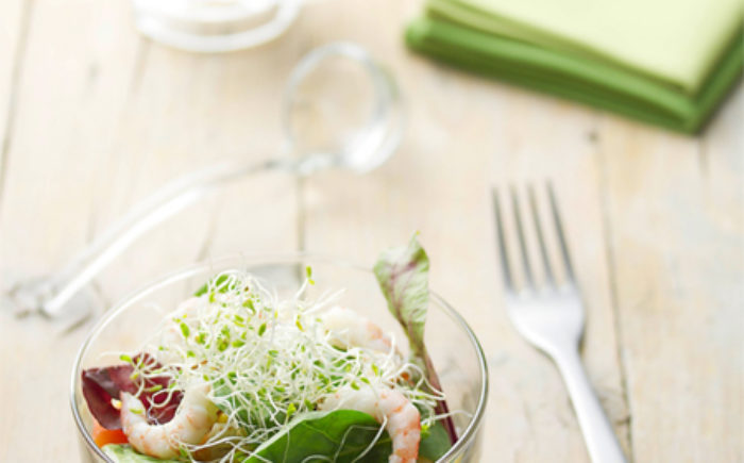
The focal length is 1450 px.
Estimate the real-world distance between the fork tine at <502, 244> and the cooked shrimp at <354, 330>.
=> 0.13 m
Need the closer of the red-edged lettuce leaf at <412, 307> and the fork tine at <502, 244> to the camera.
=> the red-edged lettuce leaf
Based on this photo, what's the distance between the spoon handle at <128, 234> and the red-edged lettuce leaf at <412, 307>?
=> 0.16 m
